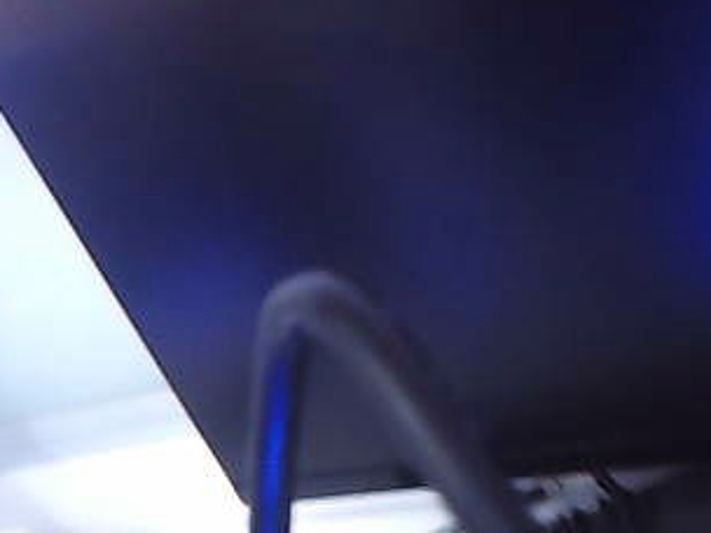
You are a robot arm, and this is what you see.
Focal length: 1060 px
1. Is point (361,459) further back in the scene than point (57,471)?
nope
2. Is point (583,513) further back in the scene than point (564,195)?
yep
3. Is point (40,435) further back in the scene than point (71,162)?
yep
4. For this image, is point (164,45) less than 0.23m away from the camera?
nope
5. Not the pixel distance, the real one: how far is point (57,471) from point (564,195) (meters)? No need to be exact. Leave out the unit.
0.53
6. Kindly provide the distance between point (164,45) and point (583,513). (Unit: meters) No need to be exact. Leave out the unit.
0.28
